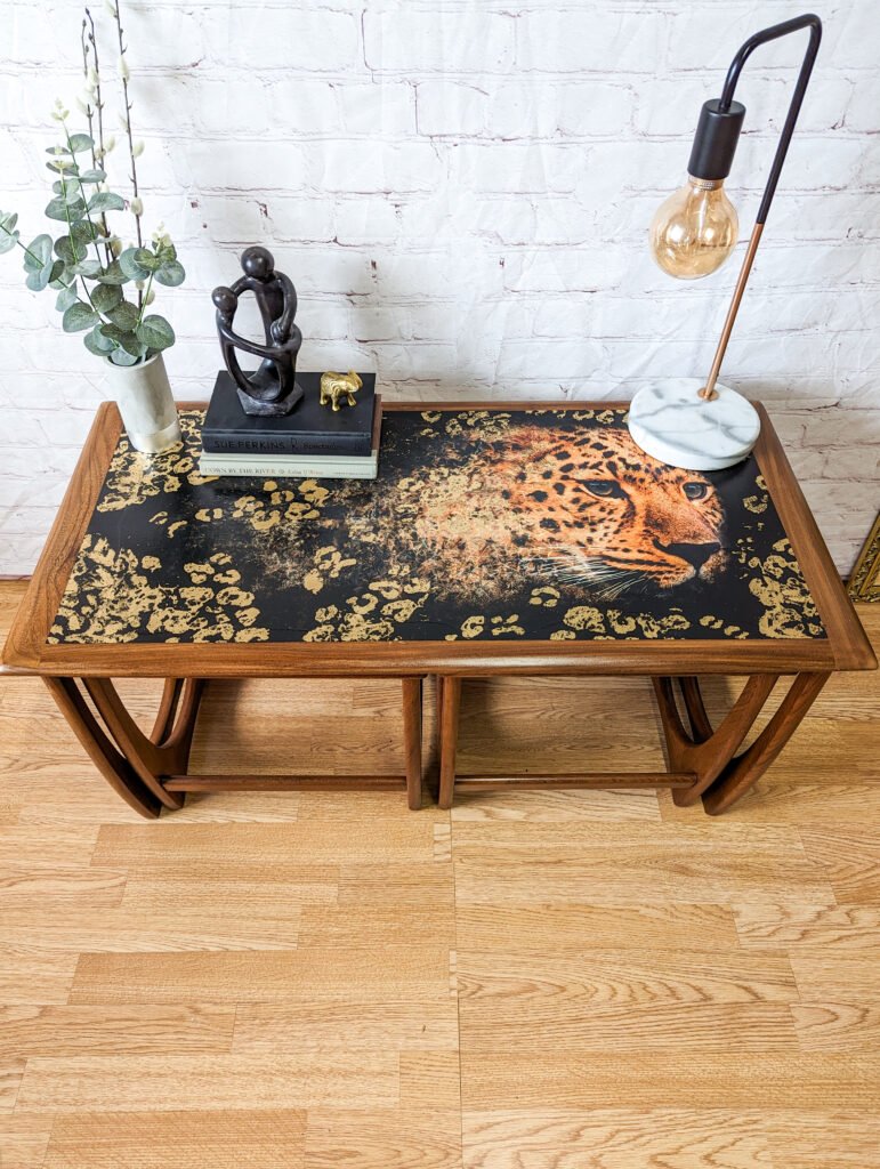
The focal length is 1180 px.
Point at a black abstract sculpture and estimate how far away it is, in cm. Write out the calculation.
Pixel: (277, 336)
Edges: (253, 248), (271, 414)
Apparent span = √((271 - 253)² + (414 - 248)²) = 167 px
Actual span ≈ 22.2 cm
Depth = focal length × actual span / apparent span = 1180 × 22.2 / 167 = 156.9 cm
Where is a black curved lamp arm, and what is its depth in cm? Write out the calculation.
Pixel: (724, 150)
Edges: (702, 395), (773, 27)
Apparent span = √((773 - 702)² + (395 - 27)²) = 375 px
Actual span ≈ 42.5 cm
Depth = focal length × actual span / apparent span = 1180 × 42.5 / 375 = 133.7 cm
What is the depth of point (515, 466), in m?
1.674
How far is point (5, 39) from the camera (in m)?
1.458
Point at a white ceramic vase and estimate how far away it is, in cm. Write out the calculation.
Pixel: (146, 404)
Edges: (134, 367), (160, 453)
Apparent span = √((160 - 134)² + (453 - 367)²) = 90 px
Actual span ≈ 12.6 cm
Depth = focal length × actual span / apparent span = 1180 × 12.6 / 90 = 165.2 cm
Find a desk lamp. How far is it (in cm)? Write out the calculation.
Pixel: (702, 251)
Edges: (678, 466), (755, 34)
Apparent span = √((755 - 678)² + (466 - 34)²) = 439 px
Actual span ≈ 53.9 cm
Depth = focal length × actual span / apparent span = 1180 × 53.9 / 439 = 144.9 cm
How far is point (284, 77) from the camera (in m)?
1.489
